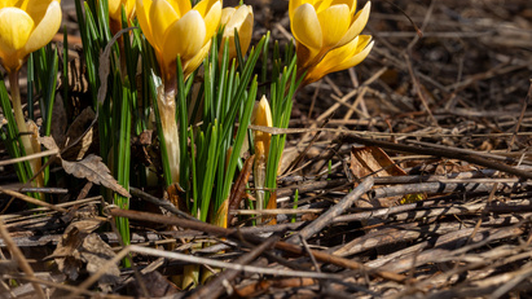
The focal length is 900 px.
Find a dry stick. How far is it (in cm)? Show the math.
Location: (249, 238)
Edge pixels: (106, 210), (404, 277)
Apparent size = √((404 − 106)² + (277 − 210)²) = 305 px
Physical size ≈ 10.3 cm
Depth = focal length × physical size ÷ apparent size = 900 × 10.3 ÷ 305 = 30.4 cm
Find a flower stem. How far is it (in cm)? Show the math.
Location: (23, 127)
Edge pixels: (9, 71), (39, 185)
Apparent size = √((39 − 9)² + (185 − 71)²) = 118 px
Physical size ≈ 4.2 cm
Depth = focal length × physical size ÷ apparent size = 900 × 4.2 ÷ 118 = 32.0 cm
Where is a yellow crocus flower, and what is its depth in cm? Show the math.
Location: (260, 146)
Edge pixels: (259, 209), (263, 95)
Apparent size = √((263 − 259)² + (209 − 95)²) = 114 px
Physical size ≈ 4.2 cm
Depth = focal length × physical size ÷ apparent size = 900 × 4.2 ÷ 114 = 33.2 cm
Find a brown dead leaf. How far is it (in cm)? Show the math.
Location: (84, 253)
Edge pixels: (62, 234), (117, 280)
Apparent size = √((117 − 62)² + (280 − 234)²) = 72 px
Physical size ≈ 2.5 cm
Depth = focal length × physical size ÷ apparent size = 900 × 2.5 ÷ 72 = 31.2 cm
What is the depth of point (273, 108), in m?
0.324
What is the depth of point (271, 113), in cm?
32.8
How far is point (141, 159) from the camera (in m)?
0.331
